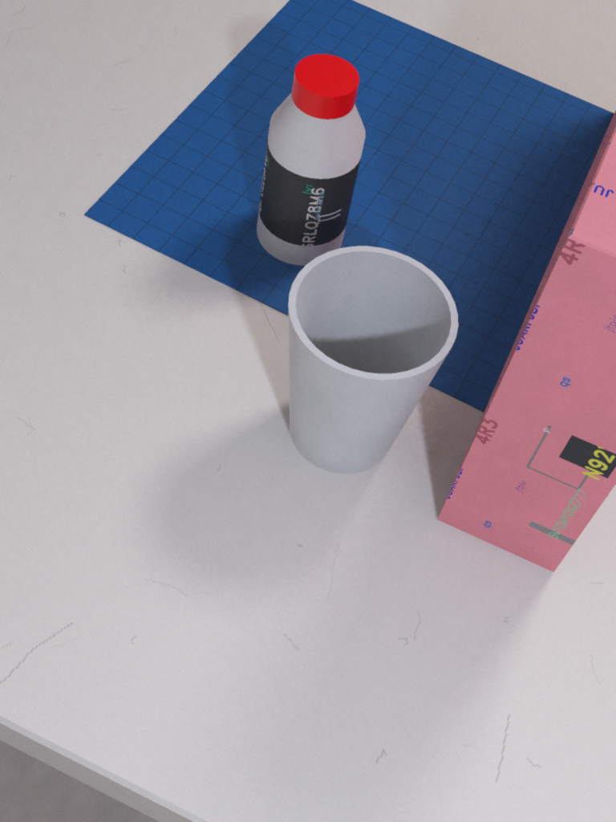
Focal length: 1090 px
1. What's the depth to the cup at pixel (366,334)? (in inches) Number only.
19.7
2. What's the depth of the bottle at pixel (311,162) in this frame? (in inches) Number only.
20.3
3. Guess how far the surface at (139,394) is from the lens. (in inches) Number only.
20.3
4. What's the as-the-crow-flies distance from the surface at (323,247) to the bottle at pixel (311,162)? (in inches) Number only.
2.4
